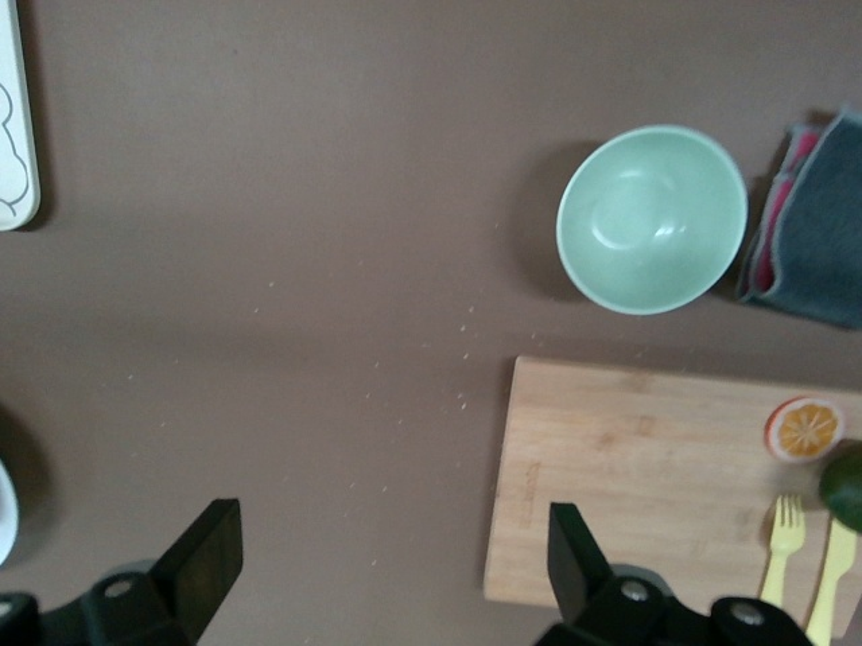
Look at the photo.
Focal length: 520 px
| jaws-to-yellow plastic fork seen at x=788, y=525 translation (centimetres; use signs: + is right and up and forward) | 30.7, -13.7, 24.8 |
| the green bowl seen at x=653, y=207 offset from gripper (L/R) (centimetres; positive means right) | 16.9 |
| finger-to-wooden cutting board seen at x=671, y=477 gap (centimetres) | 34.6 |
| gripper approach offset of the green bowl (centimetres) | 21.8 |
